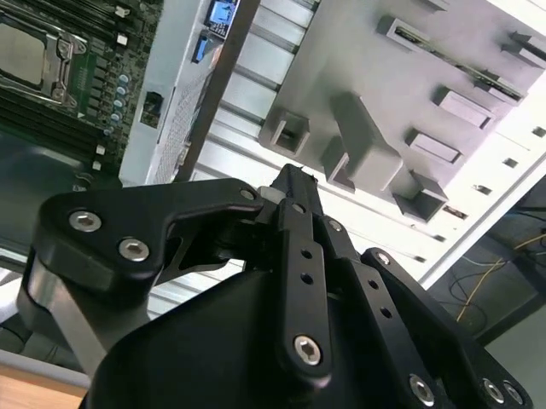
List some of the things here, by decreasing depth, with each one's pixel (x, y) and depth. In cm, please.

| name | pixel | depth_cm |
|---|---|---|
| green computer motherboard | [72, 72] | 31.8 |
| metal server chassis | [310, 320] | 7.2 |

